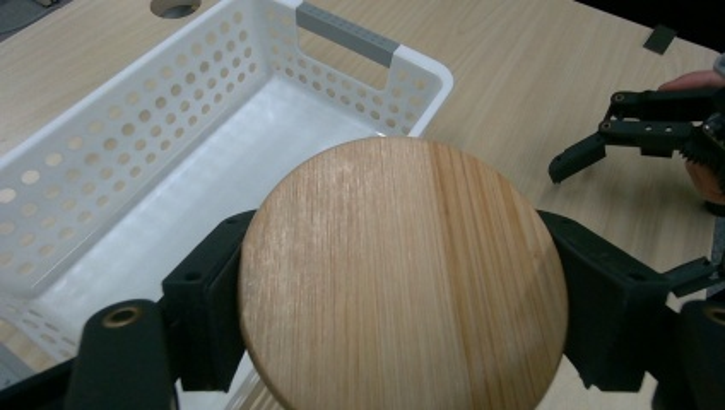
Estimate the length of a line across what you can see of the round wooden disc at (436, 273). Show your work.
Physical span ≈ 5.9 cm
Edges: (241, 273), (561, 273)
Apparent span = 561 − 241 = 320 px
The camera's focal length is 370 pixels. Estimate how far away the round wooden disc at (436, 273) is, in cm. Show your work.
Depth = focal length × physical span ÷ apparent span = 370 × 5.9 ÷ 320 = 6.8 cm
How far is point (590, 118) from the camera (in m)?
0.33
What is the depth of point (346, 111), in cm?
30.5
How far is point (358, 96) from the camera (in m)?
0.29
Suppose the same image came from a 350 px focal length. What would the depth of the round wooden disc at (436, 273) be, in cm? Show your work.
Depth = focal length × physical span ÷ apparent span = 350 × 5.9 ÷ 320 = 6.5 cm
